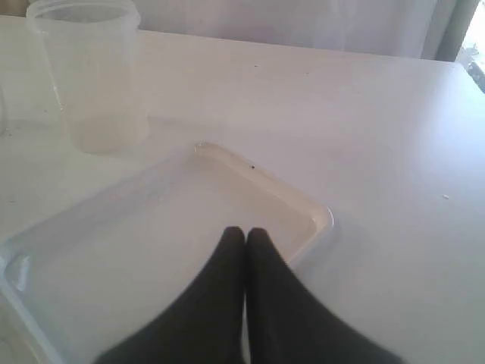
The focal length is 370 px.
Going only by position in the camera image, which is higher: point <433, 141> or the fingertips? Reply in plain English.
In the camera image, point <433, 141> appears higher than the fingertips.
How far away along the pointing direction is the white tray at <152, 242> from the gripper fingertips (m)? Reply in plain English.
The along-axis distance from the fingertips to the white tray at <152, 242> works out to 0.152 metres.
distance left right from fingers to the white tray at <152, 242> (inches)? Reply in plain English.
The lateral shift required before the jaws line up with the white tray at <152, 242> is 2.7 inches to the left.
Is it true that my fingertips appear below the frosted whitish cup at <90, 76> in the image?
Yes.
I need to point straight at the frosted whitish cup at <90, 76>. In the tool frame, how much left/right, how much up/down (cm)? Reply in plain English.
To line the gripper up with the frosted whitish cup at <90, 76> in its own frame, it should move 12.9 centimetres to the left and 3.3 centimetres up.
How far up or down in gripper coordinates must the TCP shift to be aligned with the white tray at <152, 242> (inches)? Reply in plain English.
The TCP, moving up or down in gripper coordinates to center on the white tray at <152, 242>, needs to go 3.3 inches down.
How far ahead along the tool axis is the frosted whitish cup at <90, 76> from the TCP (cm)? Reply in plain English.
The remaining forward travel before the fingers are even with the frosted whitish cup at <90, 76> is 23.2 centimetres.
